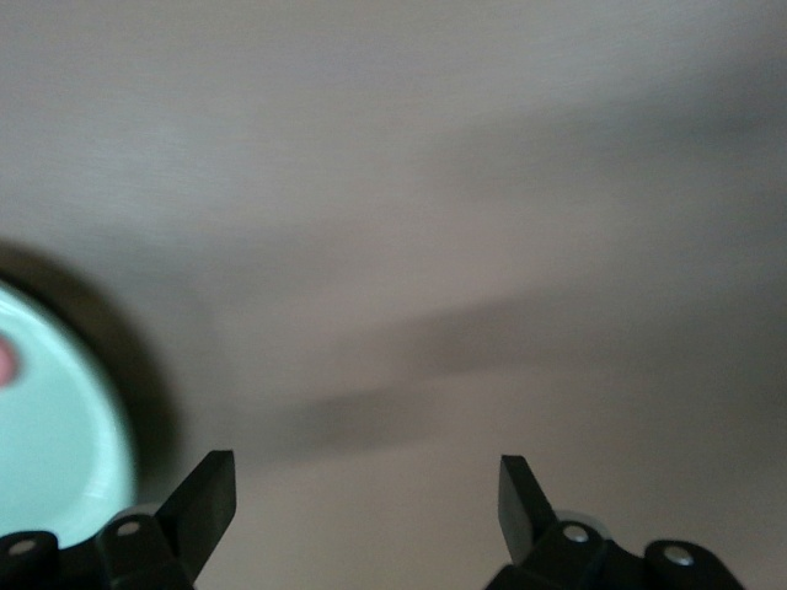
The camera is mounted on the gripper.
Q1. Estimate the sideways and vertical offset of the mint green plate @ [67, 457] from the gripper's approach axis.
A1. The gripper should go 16.2 cm left and 2.7 cm down.

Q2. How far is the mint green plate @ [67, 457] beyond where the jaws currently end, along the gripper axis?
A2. The mint green plate @ [67, 457]: 7.9 cm.

